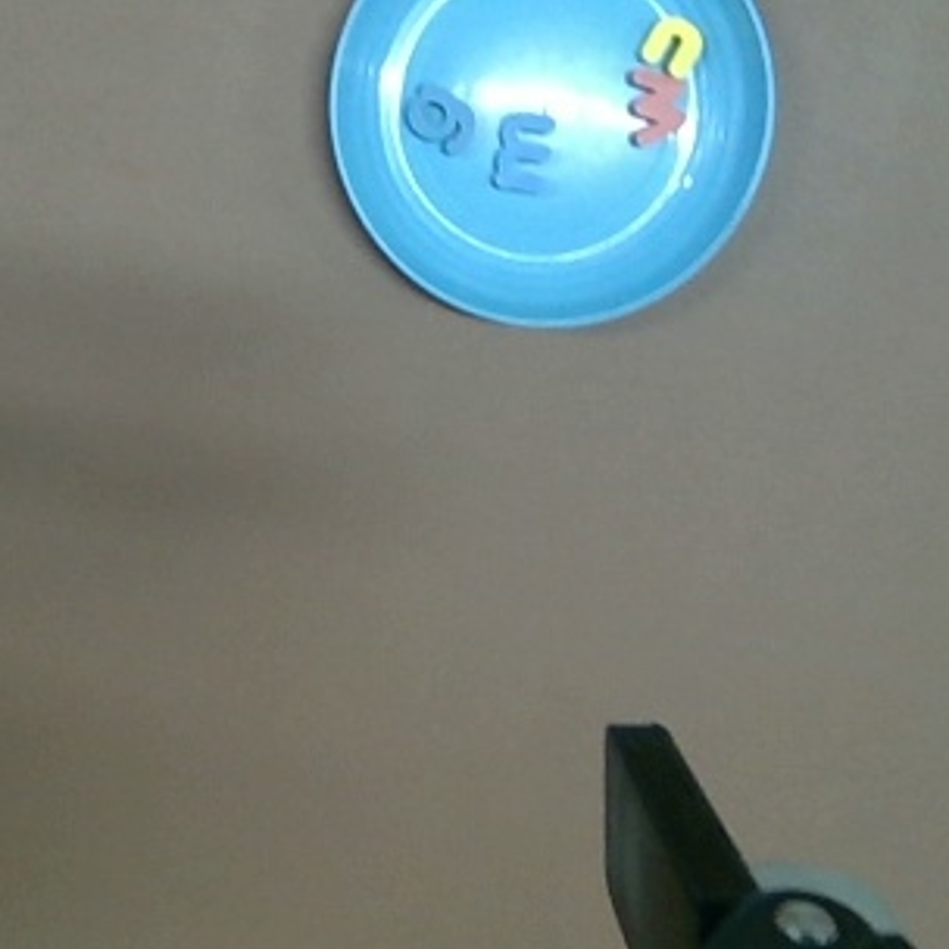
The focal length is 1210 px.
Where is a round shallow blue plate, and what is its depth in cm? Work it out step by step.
Pixel: (550, 73)
Edge pixels: (332, 103), (772, 103)
Apparent size = 772 - 332 = 440 px
Physical size ≈ 19.4 cm
Distance = focal length · physical size / apparent size = 1210 · 19.4 / 440 = 53.4 cm
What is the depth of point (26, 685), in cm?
59.4
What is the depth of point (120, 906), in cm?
60.3
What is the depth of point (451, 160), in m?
0.555
